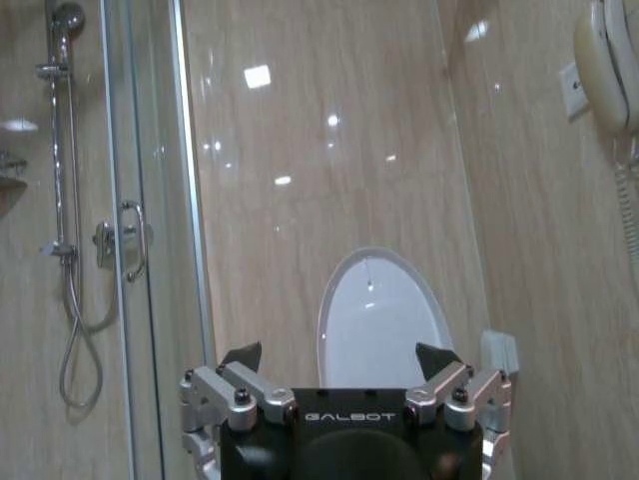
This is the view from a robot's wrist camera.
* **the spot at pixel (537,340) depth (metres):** 0.99
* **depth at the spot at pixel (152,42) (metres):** 1.24
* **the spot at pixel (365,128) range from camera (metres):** 1.35
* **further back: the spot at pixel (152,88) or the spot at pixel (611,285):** spot at pixel (152,88)
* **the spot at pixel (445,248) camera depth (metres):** 1.29
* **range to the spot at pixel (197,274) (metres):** 1.23
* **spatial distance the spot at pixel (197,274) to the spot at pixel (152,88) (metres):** 0.59
